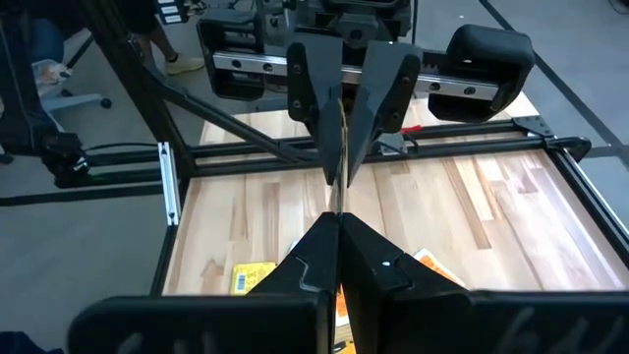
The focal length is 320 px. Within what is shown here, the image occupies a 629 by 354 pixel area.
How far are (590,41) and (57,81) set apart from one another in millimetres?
3998

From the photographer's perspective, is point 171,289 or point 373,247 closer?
point 373,247

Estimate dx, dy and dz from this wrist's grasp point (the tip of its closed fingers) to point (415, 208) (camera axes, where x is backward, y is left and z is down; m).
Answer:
(-0.465, -0.175, 0.044)

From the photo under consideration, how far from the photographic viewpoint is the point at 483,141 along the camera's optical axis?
0.648 meters

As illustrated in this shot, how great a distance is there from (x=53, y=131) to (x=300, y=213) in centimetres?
48.3

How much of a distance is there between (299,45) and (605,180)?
6.672 feet

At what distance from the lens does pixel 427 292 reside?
0.058 metres

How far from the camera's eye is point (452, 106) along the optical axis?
205mm

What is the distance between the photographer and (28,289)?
142.3 centimetres

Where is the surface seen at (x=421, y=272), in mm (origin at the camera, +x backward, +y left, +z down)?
(-66, -23, 20)

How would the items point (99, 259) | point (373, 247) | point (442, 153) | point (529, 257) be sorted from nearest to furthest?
point (373, 247) → point (529, 257) → point (442, 153) → point (99, 259)

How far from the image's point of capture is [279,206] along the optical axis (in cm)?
59.9

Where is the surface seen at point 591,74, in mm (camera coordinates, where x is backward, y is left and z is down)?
(-2102, -1862, -667)

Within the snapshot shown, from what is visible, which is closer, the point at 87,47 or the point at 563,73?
the point at 563,73

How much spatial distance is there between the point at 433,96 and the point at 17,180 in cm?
246.7

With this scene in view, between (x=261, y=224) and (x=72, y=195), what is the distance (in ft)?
5.619

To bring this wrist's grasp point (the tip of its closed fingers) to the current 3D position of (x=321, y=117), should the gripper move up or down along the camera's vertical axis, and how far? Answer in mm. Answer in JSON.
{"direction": "up", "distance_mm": 46}

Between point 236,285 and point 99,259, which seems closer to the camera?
point 236,285

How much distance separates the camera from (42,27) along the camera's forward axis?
5.970 ft

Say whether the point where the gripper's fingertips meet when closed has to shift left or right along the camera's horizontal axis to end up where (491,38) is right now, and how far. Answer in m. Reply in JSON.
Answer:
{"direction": "right", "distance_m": 0.083}

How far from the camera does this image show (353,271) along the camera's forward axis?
0.085m

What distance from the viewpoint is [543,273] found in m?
0.484

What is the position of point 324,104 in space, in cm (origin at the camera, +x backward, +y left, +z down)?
(-15.7, -0.6, -3.4)

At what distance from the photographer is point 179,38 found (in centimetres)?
264.0

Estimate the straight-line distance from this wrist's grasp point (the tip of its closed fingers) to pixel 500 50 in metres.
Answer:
0.130

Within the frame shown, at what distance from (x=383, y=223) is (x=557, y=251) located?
10.88 inches

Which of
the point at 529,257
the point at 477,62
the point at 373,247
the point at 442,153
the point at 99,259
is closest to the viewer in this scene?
the point at 373,247
